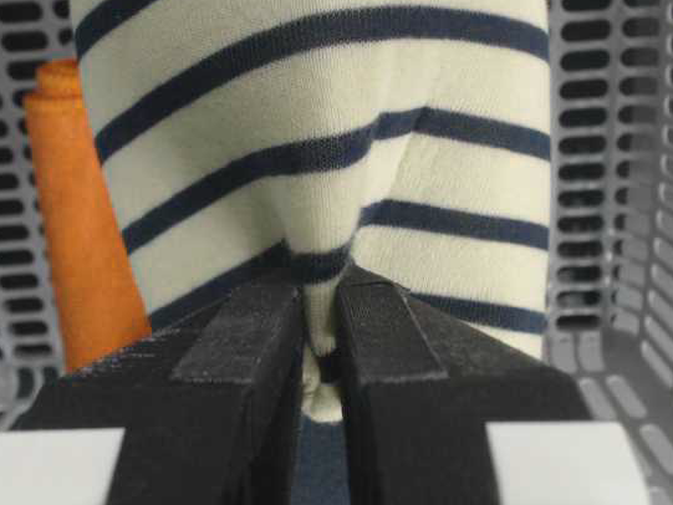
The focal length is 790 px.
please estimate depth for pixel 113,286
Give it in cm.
31.5 cm
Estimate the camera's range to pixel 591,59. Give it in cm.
40.6 cm
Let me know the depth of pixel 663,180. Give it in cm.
39.0 cm
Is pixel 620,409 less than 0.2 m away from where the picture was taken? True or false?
false
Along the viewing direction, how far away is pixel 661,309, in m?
0.403 m
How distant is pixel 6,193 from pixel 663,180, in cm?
33.4 cm
